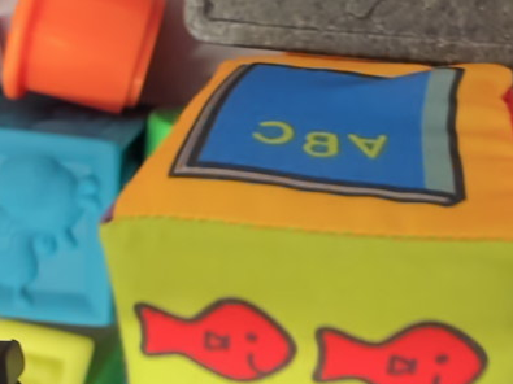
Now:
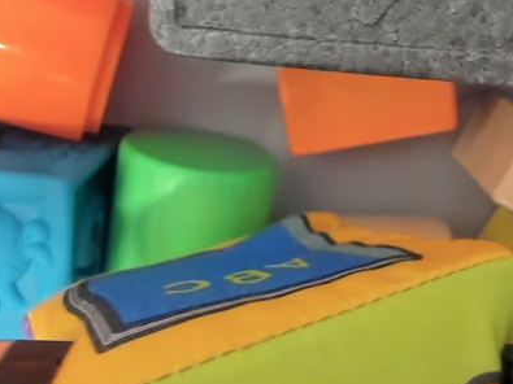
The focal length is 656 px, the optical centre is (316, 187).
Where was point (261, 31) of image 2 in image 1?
[274, 23]
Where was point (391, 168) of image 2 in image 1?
hidden
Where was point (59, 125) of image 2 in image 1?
[103, 99]
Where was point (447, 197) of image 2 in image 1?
hidden
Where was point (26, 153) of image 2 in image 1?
[77, 123]
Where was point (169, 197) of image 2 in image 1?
hidden
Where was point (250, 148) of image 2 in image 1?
hidden
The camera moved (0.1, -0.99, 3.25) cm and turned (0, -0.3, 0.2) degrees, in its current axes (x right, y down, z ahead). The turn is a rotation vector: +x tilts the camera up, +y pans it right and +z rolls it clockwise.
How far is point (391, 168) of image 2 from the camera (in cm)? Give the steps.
In image 1: hidden, so can't triangulate
Depth by eye ≈ 19.8 cm
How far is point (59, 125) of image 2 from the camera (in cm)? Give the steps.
In image 1: (103, 99)
Lens distortion: small
Without the rotation = (103, 99) rotated by (0, 0.3, -0.2) degrees = (106, 100)
Parallax in x = 106 − 59 = 47 px
Pixels from centre = 106 − 316 = -210 px
Depth = (focal length × move right − pixels from centre × move ahead) ÷ parallax = (656 × 0.1 − (-210) × 3.25) ÷ 47 = (65.6 − (-682.5)) ÷ 47 = 748.1 ÷ 47 = 15.9 cm
